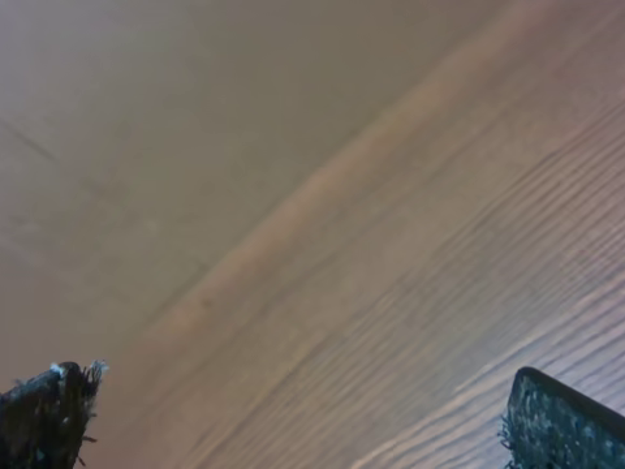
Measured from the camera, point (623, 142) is 13.4 in away.
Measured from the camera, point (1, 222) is 20.8 in away.
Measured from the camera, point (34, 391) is 3.0 in away.
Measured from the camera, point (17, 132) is 18.9 in away.
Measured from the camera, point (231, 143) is 22.0 in away.
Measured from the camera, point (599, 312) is 11.1 in away.
